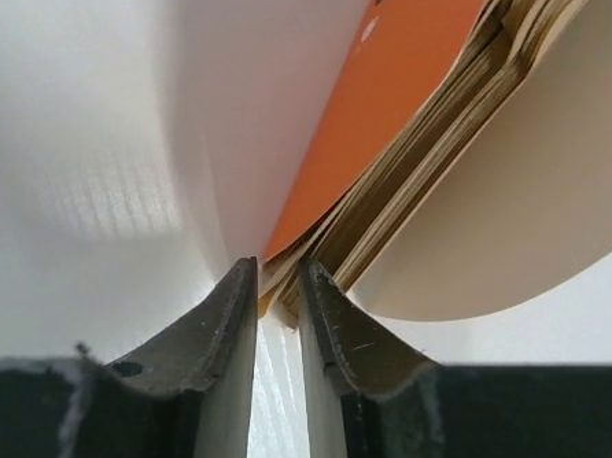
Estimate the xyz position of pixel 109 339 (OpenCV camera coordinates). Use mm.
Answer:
(-58, 32, 155)

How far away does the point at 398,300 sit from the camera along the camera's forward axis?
186 millimetres

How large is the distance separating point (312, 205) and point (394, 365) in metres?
0.071

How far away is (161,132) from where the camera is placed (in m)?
0.160

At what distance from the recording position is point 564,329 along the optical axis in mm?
288

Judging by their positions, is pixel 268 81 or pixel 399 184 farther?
pixel 268 81

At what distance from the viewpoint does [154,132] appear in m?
0.159

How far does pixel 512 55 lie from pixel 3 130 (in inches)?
4.90

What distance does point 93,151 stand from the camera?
0.149 metres

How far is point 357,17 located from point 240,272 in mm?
119

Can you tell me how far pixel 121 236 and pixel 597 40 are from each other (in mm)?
153

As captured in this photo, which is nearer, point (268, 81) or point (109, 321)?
point (109, 321)

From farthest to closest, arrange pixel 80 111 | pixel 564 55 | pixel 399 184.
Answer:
1. pixel 564 55
2. pixel 80 111
3. pixel 399 184

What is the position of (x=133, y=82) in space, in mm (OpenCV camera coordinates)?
(-51, -43, 154)

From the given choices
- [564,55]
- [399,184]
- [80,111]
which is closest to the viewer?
[399,184]

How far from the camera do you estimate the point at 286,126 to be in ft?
0.606

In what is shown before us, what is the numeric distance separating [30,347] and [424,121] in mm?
118

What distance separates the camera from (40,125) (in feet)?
0.462

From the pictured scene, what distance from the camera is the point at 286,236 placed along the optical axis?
0.503ft

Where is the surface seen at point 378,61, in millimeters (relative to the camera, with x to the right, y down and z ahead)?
(20, -47, 150)

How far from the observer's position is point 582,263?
0.479 ft

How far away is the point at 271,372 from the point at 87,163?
0.092m

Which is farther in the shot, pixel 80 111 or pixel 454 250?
pixel 454 250
